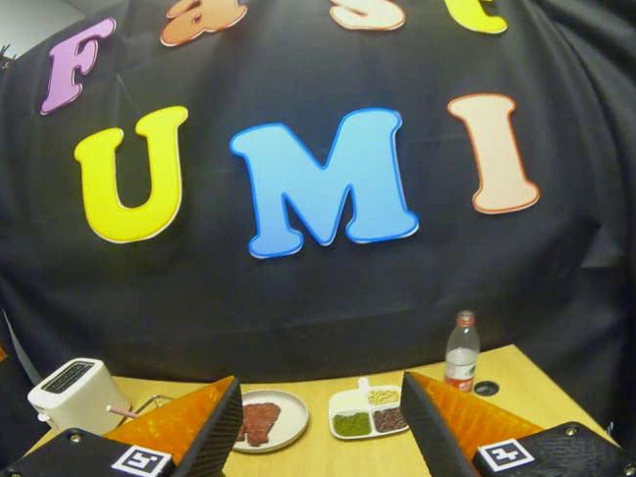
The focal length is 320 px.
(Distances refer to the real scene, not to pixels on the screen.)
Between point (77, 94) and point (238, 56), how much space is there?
1.528 ft

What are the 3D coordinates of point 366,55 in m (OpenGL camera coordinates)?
(0.100, 0.429, -0.543)

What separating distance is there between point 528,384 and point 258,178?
2.370 feet

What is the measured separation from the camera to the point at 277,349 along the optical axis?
2.083 feet

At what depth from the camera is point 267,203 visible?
0.58 meters

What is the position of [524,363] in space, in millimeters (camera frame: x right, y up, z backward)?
(470, -314, -546)

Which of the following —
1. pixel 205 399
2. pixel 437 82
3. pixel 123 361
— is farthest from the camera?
pixel 123 361

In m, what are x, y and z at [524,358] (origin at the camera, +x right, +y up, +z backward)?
(0.481, -0.309, -0.564)

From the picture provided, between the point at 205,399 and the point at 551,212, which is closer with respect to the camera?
the point at 205,399

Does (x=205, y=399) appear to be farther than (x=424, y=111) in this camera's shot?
No

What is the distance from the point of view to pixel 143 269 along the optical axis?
61.3 centimetres

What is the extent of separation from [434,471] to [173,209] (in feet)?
2.09

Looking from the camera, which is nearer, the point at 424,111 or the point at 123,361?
the point at 424,111

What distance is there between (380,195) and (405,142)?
0.427ft

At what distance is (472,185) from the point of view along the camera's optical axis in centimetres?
57.1

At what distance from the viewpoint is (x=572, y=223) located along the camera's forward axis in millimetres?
566

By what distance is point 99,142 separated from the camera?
1.884ft

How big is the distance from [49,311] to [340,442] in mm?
816

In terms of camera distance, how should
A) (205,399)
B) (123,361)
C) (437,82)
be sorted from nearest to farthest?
(205,399)
(437,82)
(123,361)

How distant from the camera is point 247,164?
0.57 meters

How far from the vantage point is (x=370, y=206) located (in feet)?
1.90

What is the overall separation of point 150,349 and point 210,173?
497mm

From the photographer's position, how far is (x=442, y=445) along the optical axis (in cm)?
7.1
